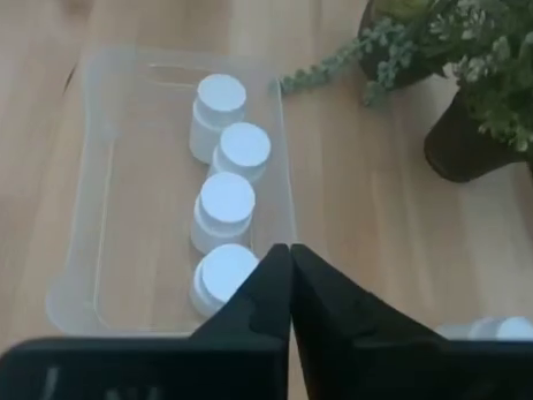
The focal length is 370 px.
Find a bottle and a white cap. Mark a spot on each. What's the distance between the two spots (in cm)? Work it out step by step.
Bottle: pixel (242, 150), depth ≈ 24.7 cm
White cap: pixel (221, 91), depth ≈ 26.5 cm
Difference across the image ≈ 4.8 cm
Depth difference = 26.5 - 24.7 = 1.8 cm
Distance = sqrt(difference across the image^2 + depth difference^2) = sqrt(4.8^2 + 1.8^2) = 5.1 cm
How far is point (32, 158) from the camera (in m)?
0.294
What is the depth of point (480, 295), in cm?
32.3
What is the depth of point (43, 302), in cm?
25.4
